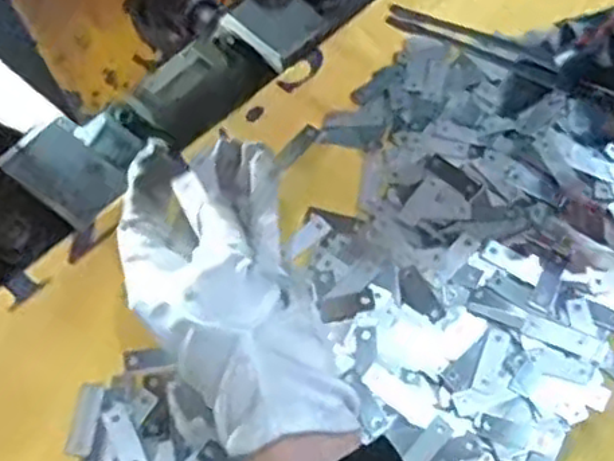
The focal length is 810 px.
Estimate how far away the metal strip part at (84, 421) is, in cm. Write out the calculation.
Edges: (94, 383), (76, 457)
Real size: about 3.8 cm
Apparent size = sqrt((94 - 76)^2 + (457 - 383)^2) = 76 px
Depth = focal length * real size / apparent size = 810 * 3.8 / 76 = 40.5 cm
